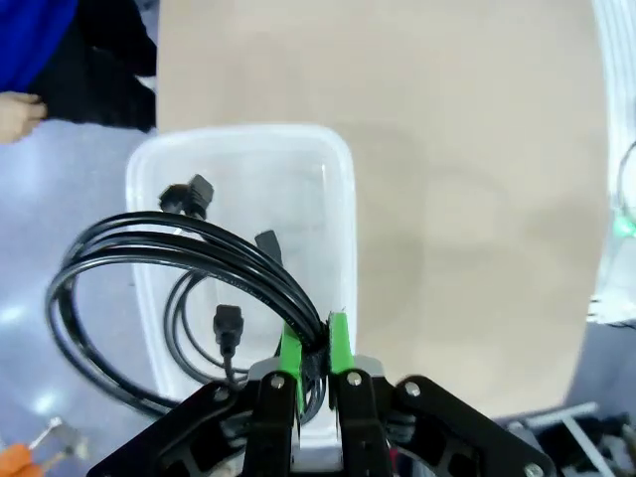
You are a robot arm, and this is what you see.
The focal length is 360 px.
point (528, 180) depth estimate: 38.9 cm
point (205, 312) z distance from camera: 43.3 cm
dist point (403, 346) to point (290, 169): 26.4 cm
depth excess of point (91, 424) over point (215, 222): 129.3 cm
